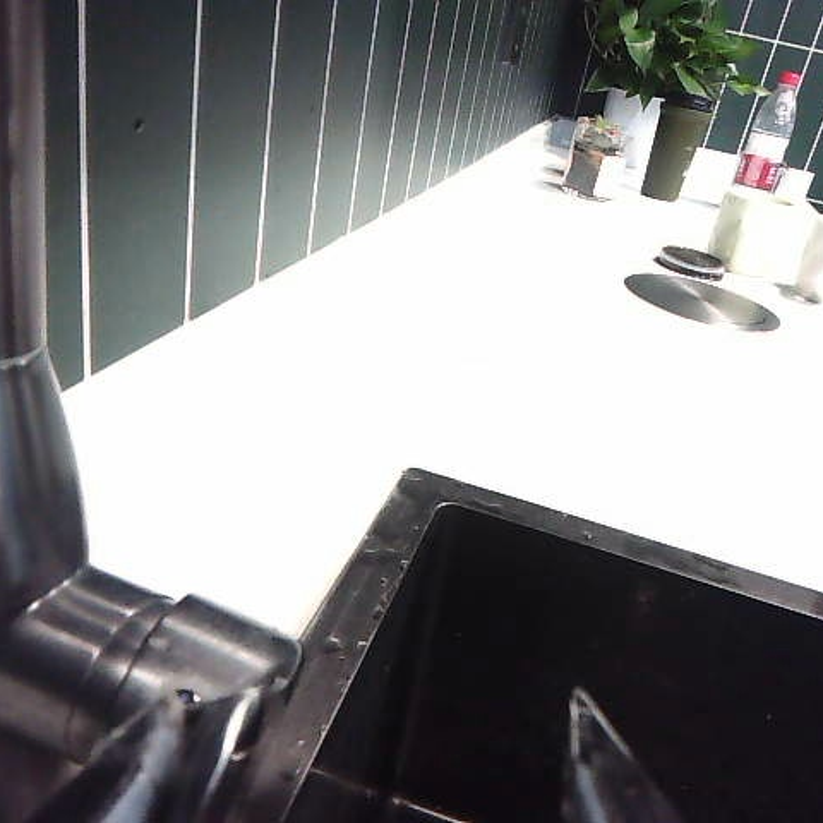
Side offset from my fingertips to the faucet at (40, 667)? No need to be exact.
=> Maybe 3 in to the left.
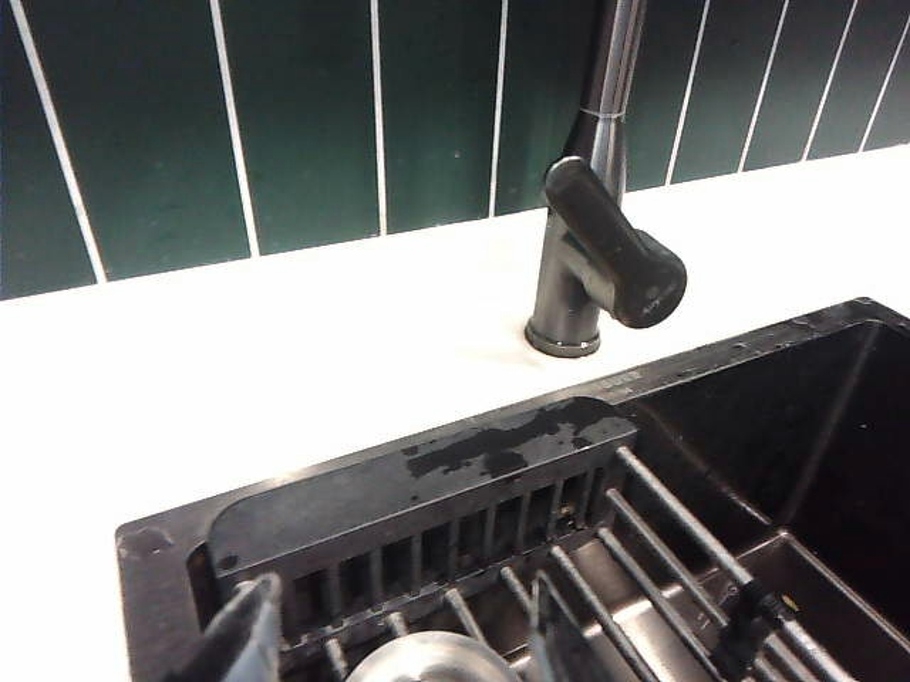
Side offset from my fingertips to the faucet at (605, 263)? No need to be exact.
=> Maybe 3 in to the right.
